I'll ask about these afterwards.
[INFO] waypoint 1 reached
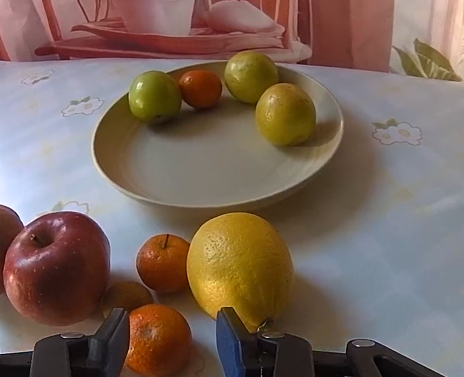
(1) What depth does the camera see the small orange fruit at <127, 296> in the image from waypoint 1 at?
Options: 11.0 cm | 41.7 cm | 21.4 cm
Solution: 21.4 cm
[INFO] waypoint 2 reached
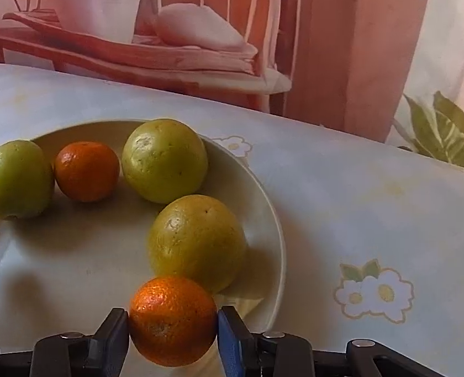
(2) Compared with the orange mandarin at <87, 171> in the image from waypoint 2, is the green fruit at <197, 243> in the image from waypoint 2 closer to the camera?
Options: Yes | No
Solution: Yes
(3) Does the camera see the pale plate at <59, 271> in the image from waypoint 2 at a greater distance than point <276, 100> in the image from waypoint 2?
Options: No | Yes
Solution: No
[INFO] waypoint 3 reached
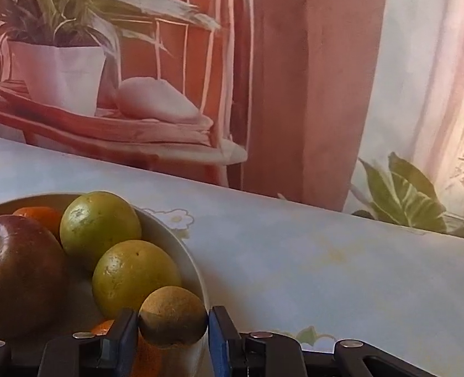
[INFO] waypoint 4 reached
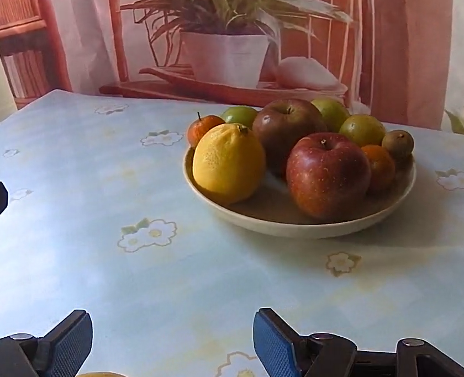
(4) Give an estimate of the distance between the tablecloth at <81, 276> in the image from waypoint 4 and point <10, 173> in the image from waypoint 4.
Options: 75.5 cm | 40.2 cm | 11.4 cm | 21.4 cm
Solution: 21.4 cm
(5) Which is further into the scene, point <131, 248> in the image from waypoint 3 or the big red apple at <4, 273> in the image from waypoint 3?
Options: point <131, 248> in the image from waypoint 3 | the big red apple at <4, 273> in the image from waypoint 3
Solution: point <131, 248> in the image from waypoint 3
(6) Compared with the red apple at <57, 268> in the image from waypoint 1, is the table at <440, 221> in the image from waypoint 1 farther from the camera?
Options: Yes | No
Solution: Yes
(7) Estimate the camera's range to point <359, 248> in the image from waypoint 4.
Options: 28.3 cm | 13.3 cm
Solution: 28.3 cm
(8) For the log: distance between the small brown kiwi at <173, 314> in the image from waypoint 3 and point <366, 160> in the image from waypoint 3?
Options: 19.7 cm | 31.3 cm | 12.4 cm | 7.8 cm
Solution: 31.3 cm
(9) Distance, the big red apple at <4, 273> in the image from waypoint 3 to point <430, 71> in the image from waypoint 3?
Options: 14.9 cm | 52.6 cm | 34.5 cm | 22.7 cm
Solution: 34.5 cm
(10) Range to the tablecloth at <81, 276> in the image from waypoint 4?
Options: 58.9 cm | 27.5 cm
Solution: 27.5 cm
